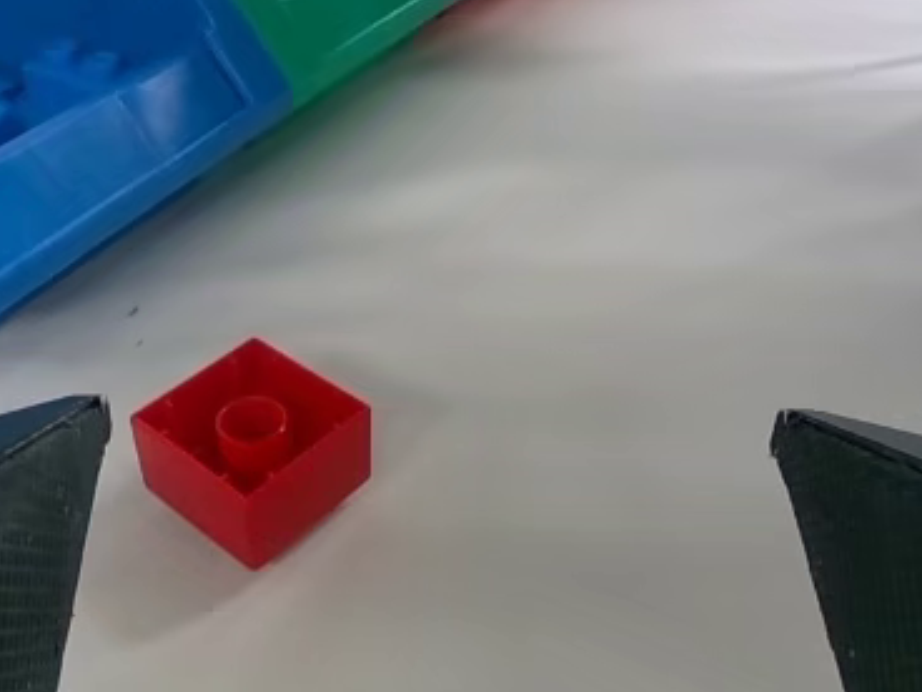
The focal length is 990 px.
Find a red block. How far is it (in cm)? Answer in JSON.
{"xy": [251, 445], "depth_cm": 17.4}
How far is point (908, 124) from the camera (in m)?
0.30
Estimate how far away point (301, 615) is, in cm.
17.1
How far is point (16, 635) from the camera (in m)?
0.08
